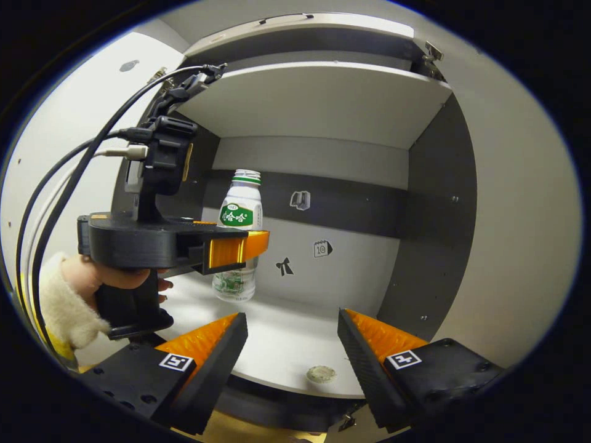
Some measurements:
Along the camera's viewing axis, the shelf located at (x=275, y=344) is 25 cm out.
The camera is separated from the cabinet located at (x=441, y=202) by 21 cm.
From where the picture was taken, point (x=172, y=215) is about 38 cm away.
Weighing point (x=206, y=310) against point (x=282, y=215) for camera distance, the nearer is point (x=206, y=310).
